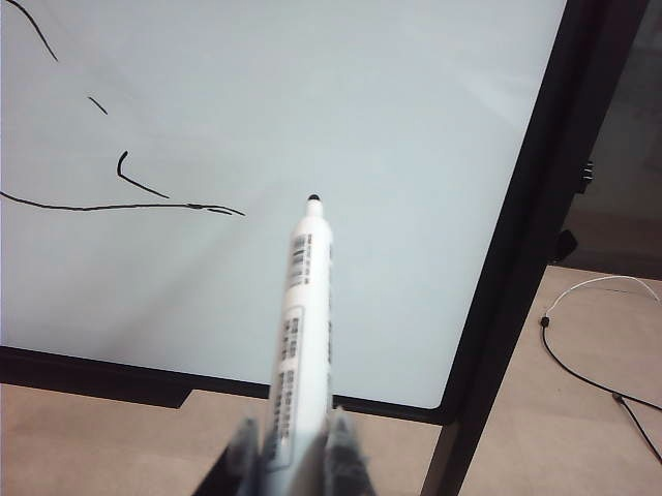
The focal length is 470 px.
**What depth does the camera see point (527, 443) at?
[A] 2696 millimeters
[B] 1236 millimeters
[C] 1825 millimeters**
B

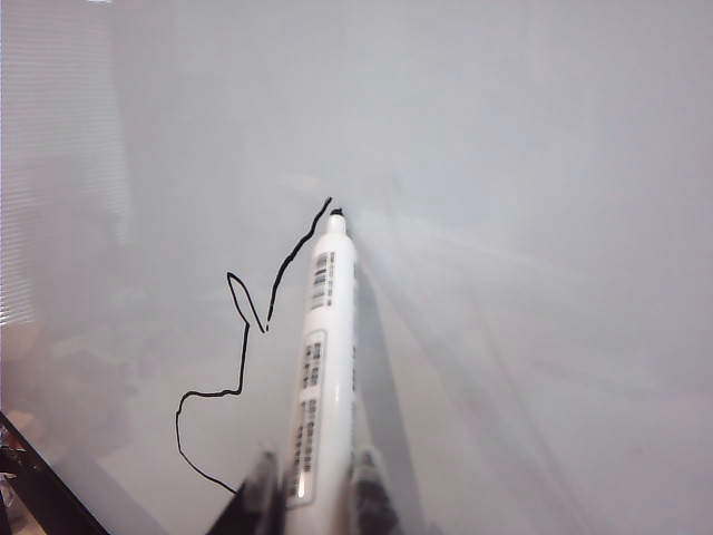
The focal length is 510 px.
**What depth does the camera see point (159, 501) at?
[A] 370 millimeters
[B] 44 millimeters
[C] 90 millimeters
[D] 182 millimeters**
A

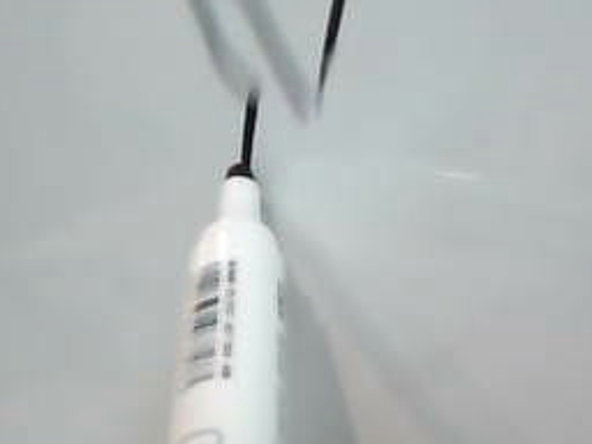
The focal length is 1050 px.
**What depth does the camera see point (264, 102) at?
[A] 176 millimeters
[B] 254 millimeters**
A

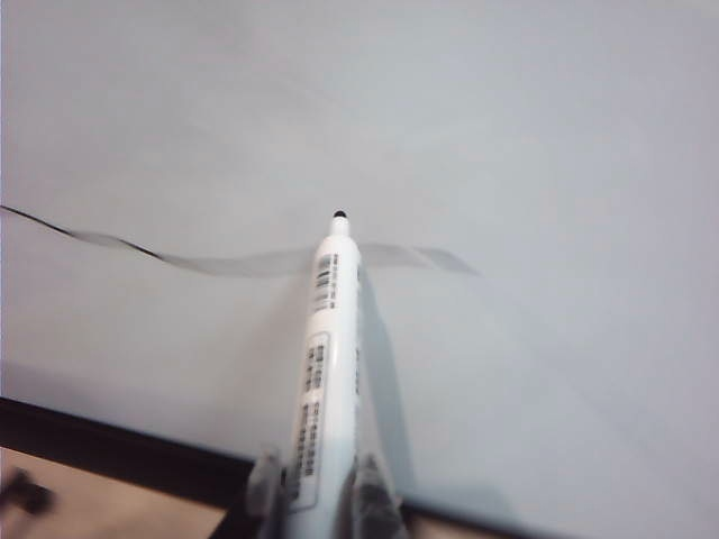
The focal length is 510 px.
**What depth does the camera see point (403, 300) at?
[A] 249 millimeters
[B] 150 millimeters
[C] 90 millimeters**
A

